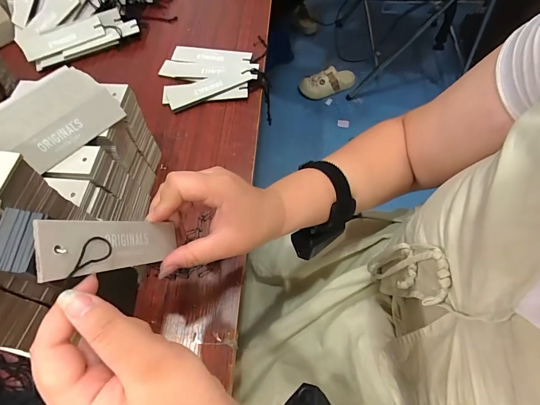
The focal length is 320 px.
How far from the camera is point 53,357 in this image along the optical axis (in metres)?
0.160

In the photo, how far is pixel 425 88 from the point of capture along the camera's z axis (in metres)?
1.469

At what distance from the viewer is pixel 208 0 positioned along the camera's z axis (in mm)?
590

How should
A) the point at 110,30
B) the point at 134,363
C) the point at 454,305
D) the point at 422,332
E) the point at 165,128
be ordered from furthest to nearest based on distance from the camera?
the point at 110,30 → the point at 165,128 → the point at 422,332 → the point at 454,305 → the point at 134,363

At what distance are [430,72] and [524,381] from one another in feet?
5.145

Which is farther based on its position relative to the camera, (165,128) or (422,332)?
(165,128)

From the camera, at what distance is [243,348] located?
0.469 meters

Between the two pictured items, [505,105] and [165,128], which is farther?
[165,128]

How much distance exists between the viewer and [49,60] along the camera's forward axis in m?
0.514

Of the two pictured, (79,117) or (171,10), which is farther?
(171,10)

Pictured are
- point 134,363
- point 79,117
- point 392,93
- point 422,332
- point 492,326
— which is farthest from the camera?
point 392,93

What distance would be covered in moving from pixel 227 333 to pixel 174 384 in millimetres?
185

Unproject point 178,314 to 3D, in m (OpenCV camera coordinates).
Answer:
(-0.100, 0.122, 0.351)

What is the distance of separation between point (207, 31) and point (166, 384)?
54.1cm

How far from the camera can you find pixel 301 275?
1.746 ft

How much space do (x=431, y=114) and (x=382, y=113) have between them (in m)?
1.189

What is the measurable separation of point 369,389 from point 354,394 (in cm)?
2.5

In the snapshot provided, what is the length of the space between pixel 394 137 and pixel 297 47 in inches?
51.15

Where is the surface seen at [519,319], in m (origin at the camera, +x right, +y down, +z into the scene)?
(0.143, 0.067, 0.184)

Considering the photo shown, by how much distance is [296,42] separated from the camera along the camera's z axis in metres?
1.504

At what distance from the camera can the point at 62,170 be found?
30.6 cm

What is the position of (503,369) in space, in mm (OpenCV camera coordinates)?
(134, 96, 184)

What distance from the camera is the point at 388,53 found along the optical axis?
1.468 m
